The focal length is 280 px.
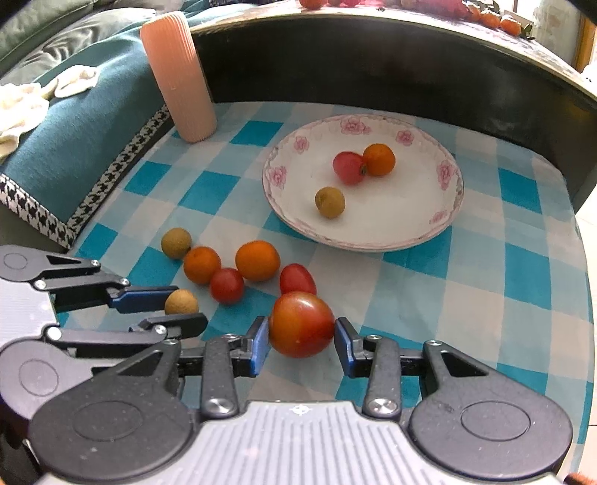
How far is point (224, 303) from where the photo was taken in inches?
8.16

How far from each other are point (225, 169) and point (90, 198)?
18.6 cm

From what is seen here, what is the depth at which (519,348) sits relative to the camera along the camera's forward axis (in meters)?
0.158

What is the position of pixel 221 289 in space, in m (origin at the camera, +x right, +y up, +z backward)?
(-0.059, -0.023, -0.203)

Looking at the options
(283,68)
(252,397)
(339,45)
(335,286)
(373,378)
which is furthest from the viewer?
(283,68)

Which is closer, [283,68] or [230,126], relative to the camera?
[283,68]

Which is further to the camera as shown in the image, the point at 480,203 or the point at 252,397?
the point at 480,203

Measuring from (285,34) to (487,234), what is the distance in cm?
32.2

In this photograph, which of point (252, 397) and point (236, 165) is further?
point (236, 165)

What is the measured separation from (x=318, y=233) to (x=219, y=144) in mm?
211

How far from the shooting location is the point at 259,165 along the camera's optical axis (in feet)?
0.985

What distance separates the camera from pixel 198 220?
0.269 metres

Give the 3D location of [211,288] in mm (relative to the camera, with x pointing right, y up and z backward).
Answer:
(-68, -22, -208)

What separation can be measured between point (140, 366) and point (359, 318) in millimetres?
157

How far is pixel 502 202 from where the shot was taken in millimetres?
229

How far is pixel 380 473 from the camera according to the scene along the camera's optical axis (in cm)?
3.7

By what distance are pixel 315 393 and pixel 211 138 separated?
0.337 m

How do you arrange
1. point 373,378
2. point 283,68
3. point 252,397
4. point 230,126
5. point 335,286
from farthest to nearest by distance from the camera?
1. point 230,126
2. point 283,68
3. point 335,286
4. point 252,397
5. point 373,378

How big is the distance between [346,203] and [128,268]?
22.7 cm

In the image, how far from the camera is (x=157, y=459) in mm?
36

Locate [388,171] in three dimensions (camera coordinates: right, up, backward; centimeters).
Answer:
(8.5, 8.4, -24.8)

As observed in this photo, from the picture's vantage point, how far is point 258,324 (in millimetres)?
125

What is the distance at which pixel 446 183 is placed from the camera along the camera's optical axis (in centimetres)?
22.4
